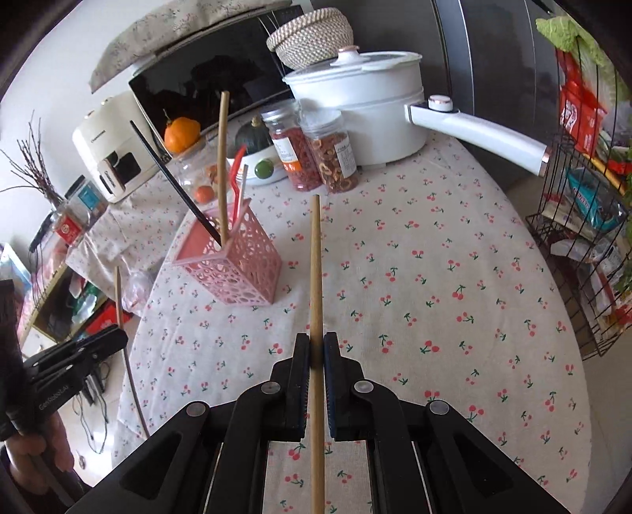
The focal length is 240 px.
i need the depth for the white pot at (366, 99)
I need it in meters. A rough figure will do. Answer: 0.26m
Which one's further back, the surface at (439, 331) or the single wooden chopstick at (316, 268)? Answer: The surface at (439, 331)
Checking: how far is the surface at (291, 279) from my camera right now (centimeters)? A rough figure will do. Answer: 29cm
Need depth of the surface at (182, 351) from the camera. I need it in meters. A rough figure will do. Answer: 0.27m
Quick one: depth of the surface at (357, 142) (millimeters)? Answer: 317mm
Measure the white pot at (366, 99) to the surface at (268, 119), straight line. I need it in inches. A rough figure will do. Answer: 5in
